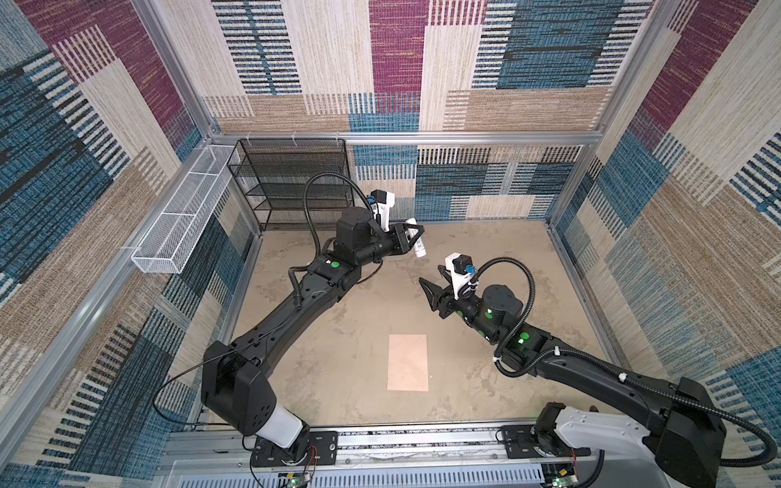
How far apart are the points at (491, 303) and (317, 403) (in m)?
0.555
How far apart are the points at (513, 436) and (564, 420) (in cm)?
17.1
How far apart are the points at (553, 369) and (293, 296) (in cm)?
45.9
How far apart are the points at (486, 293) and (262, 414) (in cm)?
41.5
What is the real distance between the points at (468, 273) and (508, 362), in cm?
17.8
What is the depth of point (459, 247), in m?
1.151
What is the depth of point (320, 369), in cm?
87.6
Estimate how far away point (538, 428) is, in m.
0.676
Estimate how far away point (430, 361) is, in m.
0.876
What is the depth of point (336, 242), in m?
0.590
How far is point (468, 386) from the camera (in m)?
0.839
